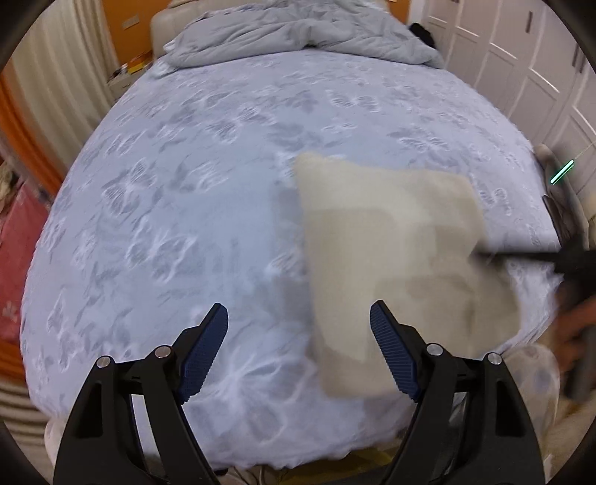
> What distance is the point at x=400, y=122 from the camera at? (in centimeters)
Approx. 42.8 centimeters.
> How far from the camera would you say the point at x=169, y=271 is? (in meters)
Approx. 0.261 meters.
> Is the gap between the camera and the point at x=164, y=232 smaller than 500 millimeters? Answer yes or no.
Yes.
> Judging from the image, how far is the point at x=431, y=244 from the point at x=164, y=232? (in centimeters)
Approx. 34.5 centimeters.
